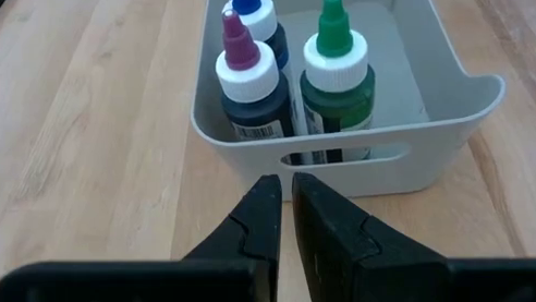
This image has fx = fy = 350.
- Tell me whether the bin at 443,128 is left or right of the end effector. Reply in plain English.
- Easy: right.
- What's the depth to the bin at 443,128? Reply in plain English.
- Maybe 147 mm.
